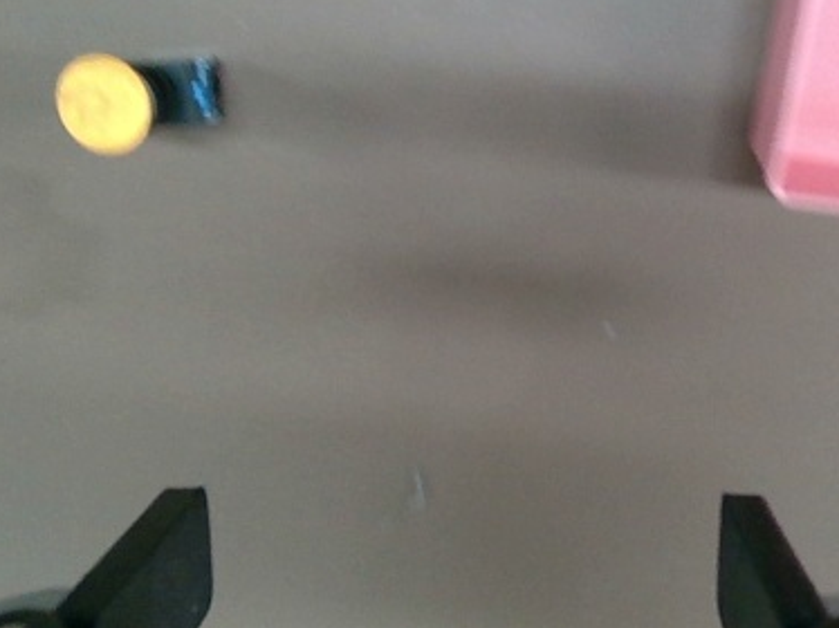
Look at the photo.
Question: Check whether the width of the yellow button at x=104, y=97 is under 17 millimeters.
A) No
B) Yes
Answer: A)

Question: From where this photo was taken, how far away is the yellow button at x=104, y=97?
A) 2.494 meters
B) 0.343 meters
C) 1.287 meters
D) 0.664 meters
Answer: B)

